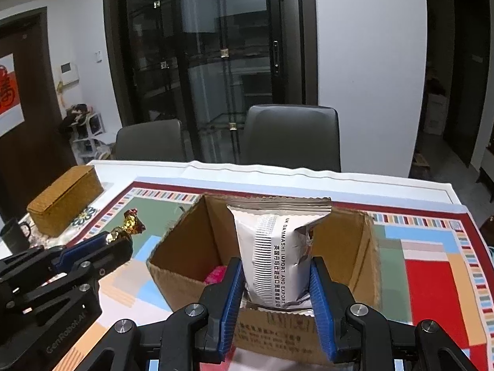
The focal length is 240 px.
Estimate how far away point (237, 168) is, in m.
0.71
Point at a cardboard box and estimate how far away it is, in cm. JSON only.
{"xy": [203, 240], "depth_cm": 34.3}
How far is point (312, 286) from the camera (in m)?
0.10
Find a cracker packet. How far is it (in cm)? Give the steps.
Location: (273, 228)
Opposite edges: (278, 197), (278, 308)
Apparent size = 308 - 197 = 111 px
True size ≈ 4.9 cm
Distance = focal length × true size / apparent size = 240 × 4.9 / 111 = 10.6 cm
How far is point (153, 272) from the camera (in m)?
0.22
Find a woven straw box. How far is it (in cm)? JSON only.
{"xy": [75, 188], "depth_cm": 54.3}
